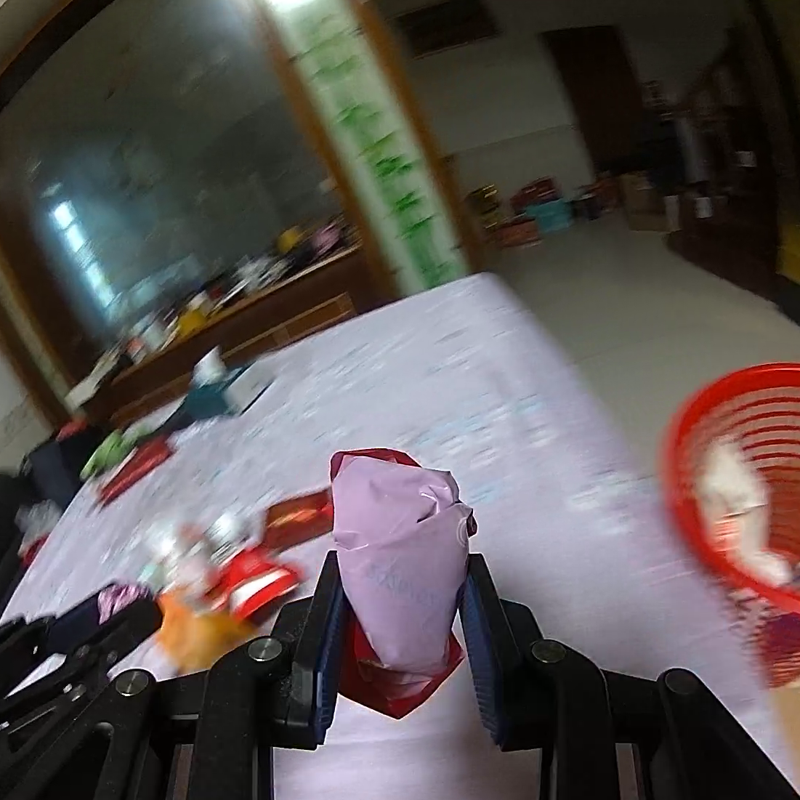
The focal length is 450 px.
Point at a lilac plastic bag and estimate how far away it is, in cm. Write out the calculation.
Position in the image: (399, 519)
Endpoints: (388, 668), (404, 465)
Size in pixels = sqrt((404 - 388)**2 + (668 - 465)**2) = 204 px
Physical size ~ 5.3 cm
Depth = focal length * physical size / size in pixels = 450 * 5.3 / 204 = 11.7 cm
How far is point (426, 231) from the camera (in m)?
1.242
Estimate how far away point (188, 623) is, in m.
0.280
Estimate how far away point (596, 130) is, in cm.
341.2
